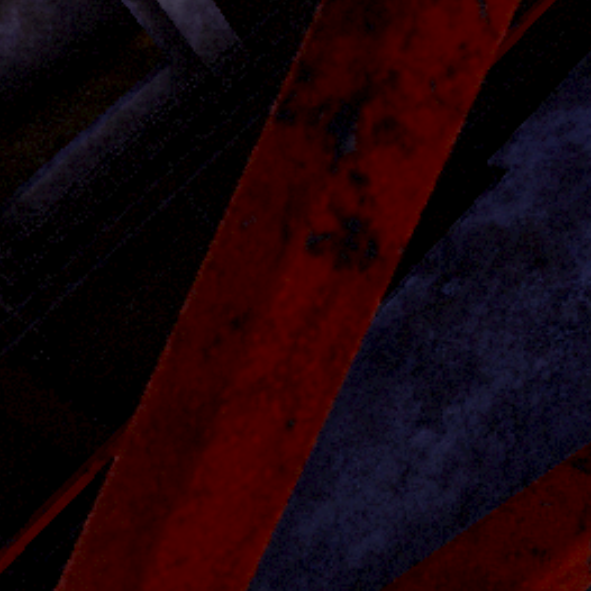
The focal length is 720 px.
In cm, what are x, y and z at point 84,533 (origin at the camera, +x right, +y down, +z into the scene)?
(-14, 16, 52)

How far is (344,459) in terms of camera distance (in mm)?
2215

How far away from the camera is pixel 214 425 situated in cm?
44

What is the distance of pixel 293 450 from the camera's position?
48 centimetres

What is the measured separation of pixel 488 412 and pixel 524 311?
0.35 m

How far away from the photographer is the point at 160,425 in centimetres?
48

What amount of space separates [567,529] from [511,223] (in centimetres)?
178

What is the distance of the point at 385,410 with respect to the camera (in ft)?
7.36

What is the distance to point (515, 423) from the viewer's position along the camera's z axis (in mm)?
1984

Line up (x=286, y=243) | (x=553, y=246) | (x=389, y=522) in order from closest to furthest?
(x=286, y=243) < (x=389, y=522) < (x=553, y=246)

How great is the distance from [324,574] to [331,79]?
5.99 feet

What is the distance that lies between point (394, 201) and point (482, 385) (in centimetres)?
177

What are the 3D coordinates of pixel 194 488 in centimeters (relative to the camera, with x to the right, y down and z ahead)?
(-6, 11, 45)

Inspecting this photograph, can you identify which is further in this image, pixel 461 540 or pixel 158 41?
pixel 158 41

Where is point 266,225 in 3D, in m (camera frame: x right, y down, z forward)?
(-0.02, -0.04, 0.44)

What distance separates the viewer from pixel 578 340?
203cm

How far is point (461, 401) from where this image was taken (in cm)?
212

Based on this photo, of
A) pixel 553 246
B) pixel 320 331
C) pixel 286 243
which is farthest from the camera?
pixel 553 246

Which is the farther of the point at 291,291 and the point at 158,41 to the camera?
the point at 158,41

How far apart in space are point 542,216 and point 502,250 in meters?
0.18

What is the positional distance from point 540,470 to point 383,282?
5.21 ft

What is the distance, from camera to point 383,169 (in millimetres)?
428

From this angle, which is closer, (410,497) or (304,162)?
(304,162)
